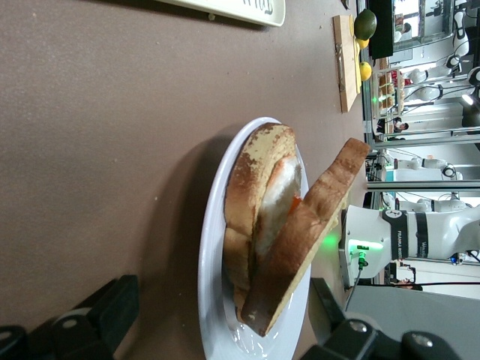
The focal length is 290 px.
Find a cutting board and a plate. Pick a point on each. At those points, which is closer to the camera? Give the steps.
Cutting board: at (347, 49), depth ≈ 78.6 cm
Plate: at (227, 339), depth ≈ 18.4 cm
Depths: 18.4 < 78.6
Closer: plate
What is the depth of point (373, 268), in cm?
72.8
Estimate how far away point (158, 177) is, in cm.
16.8
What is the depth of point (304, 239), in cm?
15.6
